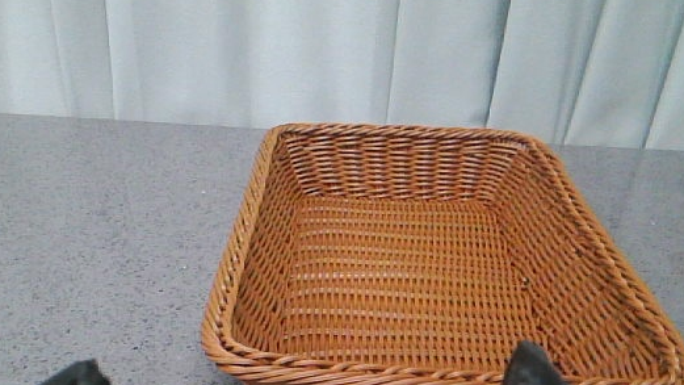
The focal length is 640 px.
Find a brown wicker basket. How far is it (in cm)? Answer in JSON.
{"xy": [394, 258], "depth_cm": 50.0}
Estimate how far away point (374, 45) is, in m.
0.702
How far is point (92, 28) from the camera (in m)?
0.699
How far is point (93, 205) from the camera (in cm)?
57.4
